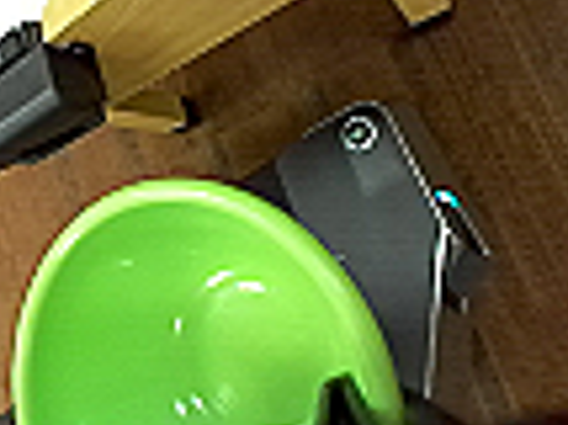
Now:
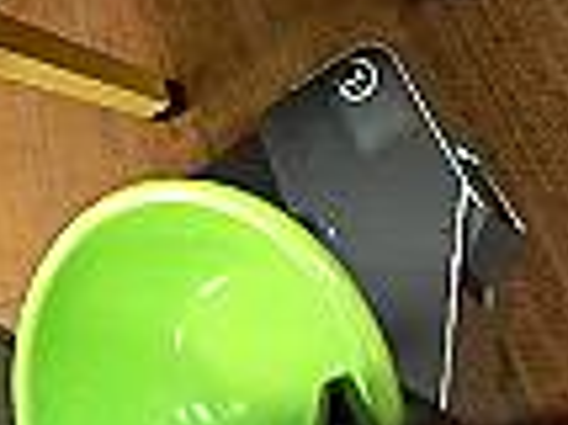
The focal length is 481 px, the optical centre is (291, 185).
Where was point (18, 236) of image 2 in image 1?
[45, 230]
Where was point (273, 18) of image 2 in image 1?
[278, 45]
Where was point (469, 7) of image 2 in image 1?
[451, 49]
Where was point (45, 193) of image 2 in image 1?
[66, 192]
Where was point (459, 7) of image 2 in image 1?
[442, 48]
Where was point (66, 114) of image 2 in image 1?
hidden
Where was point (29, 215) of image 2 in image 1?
[55, 212]
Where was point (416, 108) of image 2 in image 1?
[406, 163]
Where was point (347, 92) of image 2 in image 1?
[350, 144]
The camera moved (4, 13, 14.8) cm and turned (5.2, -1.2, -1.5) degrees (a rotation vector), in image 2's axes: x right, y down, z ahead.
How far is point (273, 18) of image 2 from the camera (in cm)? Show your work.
Match in image 1: (278, 45)
Lens distortion: small
Without the rotation = (278, 45) rotated by (-5.2, 1.2, 1.5) degrees = (291, 91)
Parallax in y = 91 − 18 = 73 px
Pixels from centre = 91 − 185 = -94 px
Depth = (focal length × move down − pixels from centre × move ahead) ÷ parallax = (481 × 13 − (-94) × 14.8) ÷ 73 = (6253 − (-1391.2)) ÷ 73 = 7644.2 ÷ 73 = 104.7 cm
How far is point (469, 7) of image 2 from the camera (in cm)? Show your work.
Match in image 1: (451, 49)
Lens distortion: small
Without the rotation = (451, 49) rotated by (-5.2, 1.2, 1.5) degrees = (462, 99)
Parallax in y = 99 − 7 = 92 px
Pixels from centre = 99 − 185 = -86 px
Depth = (focal length × move down − pixels from centre × move ahead) ÷ parallax = (481 × 13 − (-86) × 14.8) ÷ 92 = (6253 − (-1272.8)) ÷ 92 = 7525.8 ÷ 92 = 81.8 cm
